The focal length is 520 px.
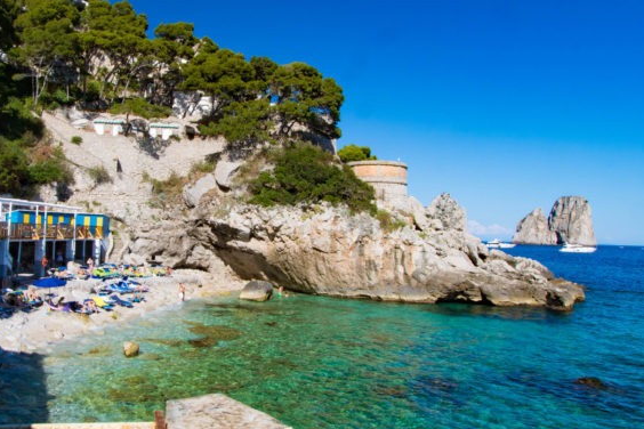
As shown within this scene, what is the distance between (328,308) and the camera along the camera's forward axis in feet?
90.3

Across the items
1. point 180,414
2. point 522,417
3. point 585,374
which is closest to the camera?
point 180,414

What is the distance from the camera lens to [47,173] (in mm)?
30148

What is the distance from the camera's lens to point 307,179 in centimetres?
3311

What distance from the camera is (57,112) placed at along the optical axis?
3725cm

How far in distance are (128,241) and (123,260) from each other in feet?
4.49

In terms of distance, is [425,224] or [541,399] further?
[425,224]

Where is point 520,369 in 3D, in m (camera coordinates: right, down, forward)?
(6.32, 5.07, 18.08)

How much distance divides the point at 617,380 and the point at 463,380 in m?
5.58

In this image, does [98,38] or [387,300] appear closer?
[387,300]

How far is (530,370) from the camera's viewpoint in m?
18.1

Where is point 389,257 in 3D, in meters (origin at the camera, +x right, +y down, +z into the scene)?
(3.84, 2.57, 31.94)

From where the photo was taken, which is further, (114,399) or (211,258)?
(211,258)

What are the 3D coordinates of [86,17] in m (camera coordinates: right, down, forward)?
(-21.13, -17.60, 43.76)

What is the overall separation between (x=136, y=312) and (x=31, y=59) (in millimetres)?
25066

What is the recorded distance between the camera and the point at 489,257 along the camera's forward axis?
36.3m

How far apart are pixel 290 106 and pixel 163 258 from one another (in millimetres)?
14609

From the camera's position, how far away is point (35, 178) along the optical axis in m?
29.8

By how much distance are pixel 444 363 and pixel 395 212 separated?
655 inches

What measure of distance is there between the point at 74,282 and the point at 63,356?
992cm

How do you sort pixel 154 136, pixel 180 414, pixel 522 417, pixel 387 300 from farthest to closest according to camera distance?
pixel 154 136 → pixel 387 300 → pixel 522 417 → pixel 180 414

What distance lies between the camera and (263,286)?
98.2 ft

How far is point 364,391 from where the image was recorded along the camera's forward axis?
1385 centimetres
